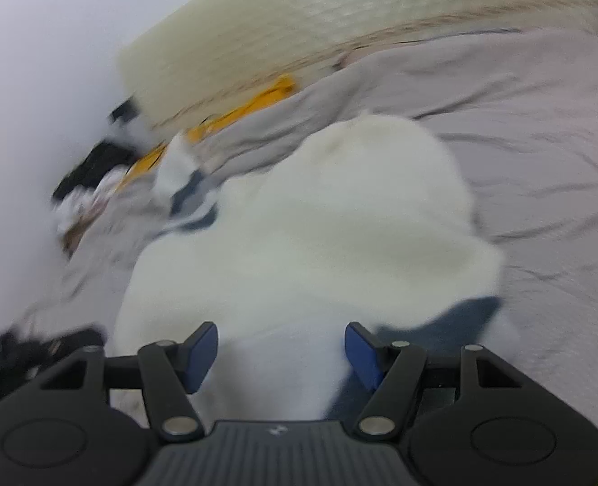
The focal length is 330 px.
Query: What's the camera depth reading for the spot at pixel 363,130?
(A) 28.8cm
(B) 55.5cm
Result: B
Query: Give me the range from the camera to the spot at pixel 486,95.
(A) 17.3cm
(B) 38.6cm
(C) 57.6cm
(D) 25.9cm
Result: C
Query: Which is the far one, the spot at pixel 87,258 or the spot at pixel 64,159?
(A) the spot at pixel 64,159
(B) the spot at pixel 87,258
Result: A
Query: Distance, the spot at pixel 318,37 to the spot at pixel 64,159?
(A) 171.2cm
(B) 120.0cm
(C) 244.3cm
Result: B
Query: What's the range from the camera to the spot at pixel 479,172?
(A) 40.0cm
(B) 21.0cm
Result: A
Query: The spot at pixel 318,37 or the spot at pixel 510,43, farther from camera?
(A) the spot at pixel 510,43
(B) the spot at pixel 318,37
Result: B
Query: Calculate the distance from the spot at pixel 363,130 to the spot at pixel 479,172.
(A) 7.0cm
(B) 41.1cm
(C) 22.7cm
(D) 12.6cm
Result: C
